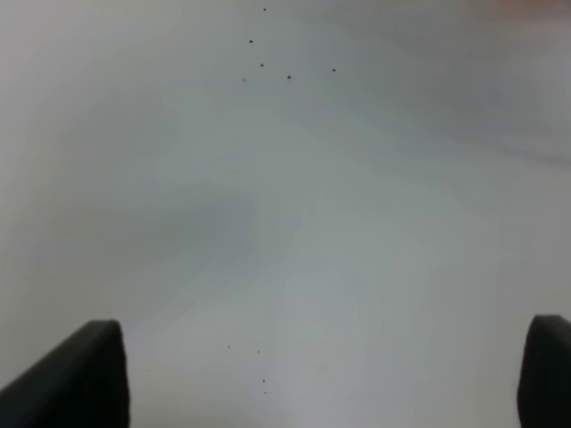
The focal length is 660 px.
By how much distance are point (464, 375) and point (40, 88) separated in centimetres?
35.3

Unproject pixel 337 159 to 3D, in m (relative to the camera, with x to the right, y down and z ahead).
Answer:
(0.035, -0.037, 0.446)

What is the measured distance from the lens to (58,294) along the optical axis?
40.4 centimetres

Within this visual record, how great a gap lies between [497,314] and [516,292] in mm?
20

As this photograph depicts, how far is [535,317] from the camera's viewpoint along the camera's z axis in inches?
14.16

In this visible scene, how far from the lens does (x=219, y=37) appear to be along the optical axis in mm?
511

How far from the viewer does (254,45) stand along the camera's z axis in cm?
50.5

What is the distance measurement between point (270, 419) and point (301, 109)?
0.217m

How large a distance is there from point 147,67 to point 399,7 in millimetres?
201

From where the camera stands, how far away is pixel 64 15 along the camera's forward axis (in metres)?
0.530

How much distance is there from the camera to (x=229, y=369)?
1.229 feet

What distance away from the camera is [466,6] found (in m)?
0.517

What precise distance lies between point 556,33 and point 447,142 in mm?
138

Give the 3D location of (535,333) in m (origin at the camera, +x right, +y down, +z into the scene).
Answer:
(0.044, 0.021, 0.116)

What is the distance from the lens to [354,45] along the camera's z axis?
0.501m

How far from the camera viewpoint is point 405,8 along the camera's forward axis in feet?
1.703

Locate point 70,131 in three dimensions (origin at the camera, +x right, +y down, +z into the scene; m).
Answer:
(-0.150, -0.058, 0.469)

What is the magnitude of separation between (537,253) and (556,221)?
0.092 ft
